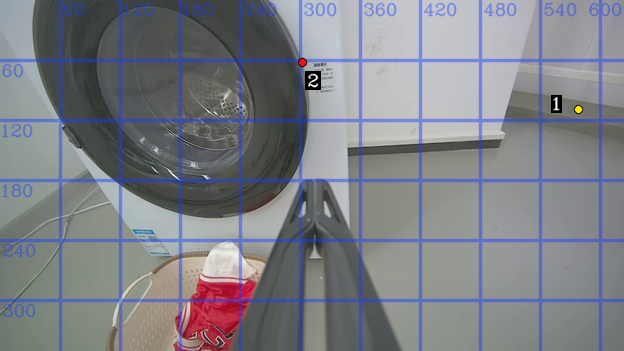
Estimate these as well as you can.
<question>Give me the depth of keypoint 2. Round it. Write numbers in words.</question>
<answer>Thirty-eight centimetres</answer>
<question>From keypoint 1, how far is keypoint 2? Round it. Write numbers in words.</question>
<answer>One hundred fifty-eight centimetres</answer>
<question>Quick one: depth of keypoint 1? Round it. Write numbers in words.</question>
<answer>One hundred fifteen centimetres</answer>
